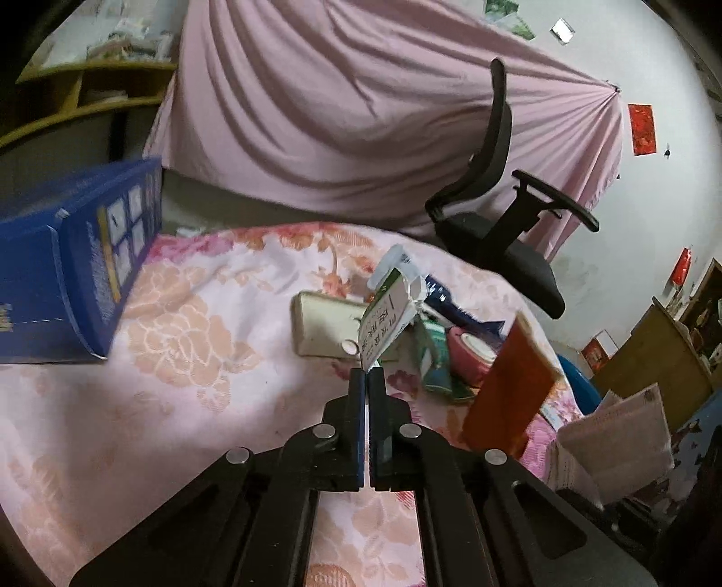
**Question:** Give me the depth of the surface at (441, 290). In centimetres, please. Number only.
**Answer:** 22.5

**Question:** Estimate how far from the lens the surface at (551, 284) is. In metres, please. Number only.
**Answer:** 0.634

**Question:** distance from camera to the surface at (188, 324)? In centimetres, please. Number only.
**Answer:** 14.2

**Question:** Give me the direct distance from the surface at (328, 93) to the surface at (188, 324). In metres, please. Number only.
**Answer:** 0.928

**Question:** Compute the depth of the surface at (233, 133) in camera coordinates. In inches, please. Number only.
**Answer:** 29.7

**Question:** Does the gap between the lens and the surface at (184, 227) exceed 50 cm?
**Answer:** Yes.

